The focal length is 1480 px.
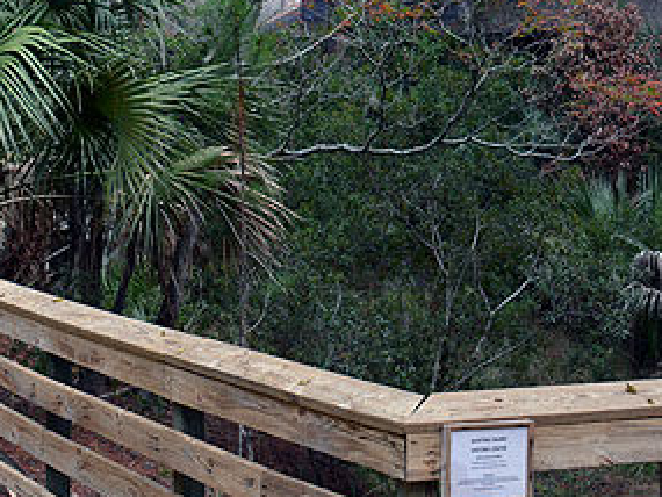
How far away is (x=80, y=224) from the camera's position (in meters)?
10.1

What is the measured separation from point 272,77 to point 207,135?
2.59 metres

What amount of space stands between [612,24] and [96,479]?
38.1 feet

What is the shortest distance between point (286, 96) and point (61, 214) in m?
3.84

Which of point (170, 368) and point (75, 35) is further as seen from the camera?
point (75, 35)

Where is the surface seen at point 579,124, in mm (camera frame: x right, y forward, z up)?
(2586, 15706, 1300)

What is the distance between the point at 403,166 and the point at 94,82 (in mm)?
4448

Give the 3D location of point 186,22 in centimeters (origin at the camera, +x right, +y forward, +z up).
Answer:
(-109, 1112, 171)

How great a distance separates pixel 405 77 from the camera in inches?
549

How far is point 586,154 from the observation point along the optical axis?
609 inches

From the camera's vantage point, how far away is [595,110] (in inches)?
584

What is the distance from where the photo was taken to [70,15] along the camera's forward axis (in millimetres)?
9873

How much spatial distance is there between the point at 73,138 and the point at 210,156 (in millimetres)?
959

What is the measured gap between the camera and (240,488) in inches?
190

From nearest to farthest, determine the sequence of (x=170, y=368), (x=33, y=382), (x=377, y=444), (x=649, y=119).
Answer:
1. (x=377, y=444)
2. (x=170, y=368)
3. (x=33, y=382)
4. (x=649, y=119)

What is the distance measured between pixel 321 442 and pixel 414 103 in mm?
9322

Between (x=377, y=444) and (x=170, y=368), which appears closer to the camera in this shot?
(x=377, y=444)

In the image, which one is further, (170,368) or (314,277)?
(314,277)

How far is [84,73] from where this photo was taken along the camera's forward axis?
9209 millimetres

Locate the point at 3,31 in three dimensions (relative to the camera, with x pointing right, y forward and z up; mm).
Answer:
(-2031, 9062, 1348)

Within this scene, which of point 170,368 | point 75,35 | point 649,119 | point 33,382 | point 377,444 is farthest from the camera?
point 649,119

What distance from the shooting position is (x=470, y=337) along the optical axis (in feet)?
42.3

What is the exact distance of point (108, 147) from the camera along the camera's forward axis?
951 centimetres
